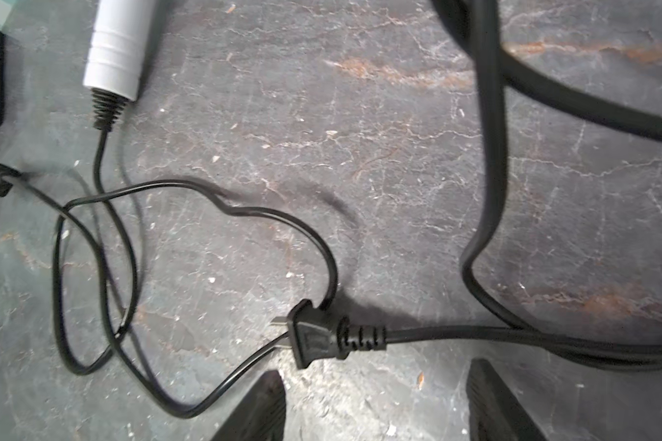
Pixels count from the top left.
1. Do you know how far the fingertips are from the plug seen at (x=324, y=337)? Measure in inches. Answer in a sentence.
The straight-line distance between the gripper tips and the plug seen at (x=324, y=337) is 2.4 inches.
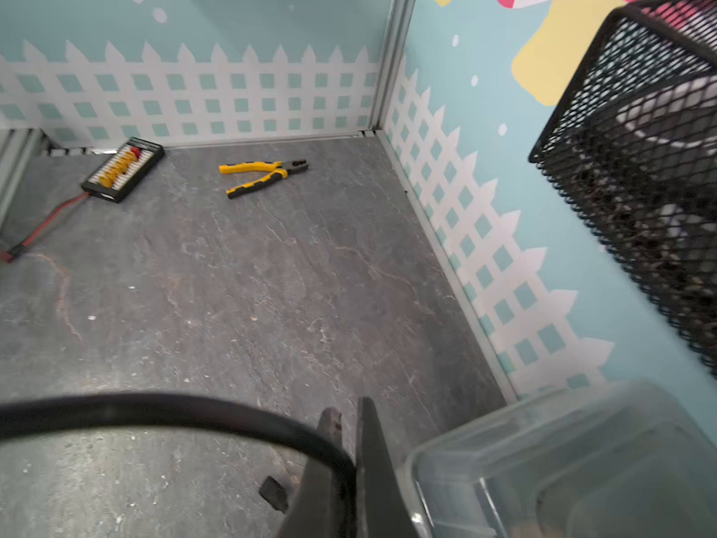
2. Do you know how far the fingertips are from the fine perforated metal grille? Measure in inches. Answer in a sentence.
The straight-line distance between the gripper tips and the fine perforated metal grille is 7.6 inches.
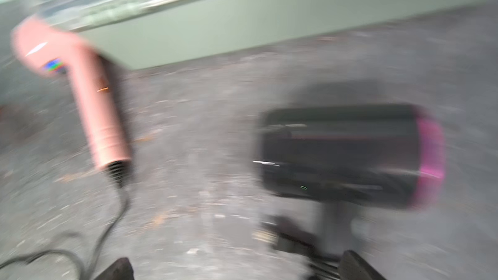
3. Do you know how far the fingertips are from the pink hair dryer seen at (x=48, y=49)? Measure in inches. Answer in a sentence.
The straight-line distance between the gripper tips and the pink hair dryer is 14.1 inches.
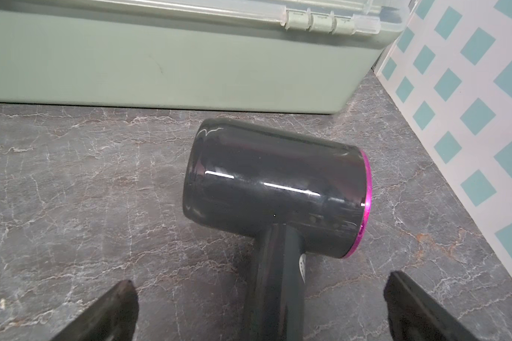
4. Do you know how far the fingertips are from the black hair dryer? Measure in inches. Answer in a sentence.
The straight-line distance between the gripper tips and the black hair dryer is 1.8 inches.
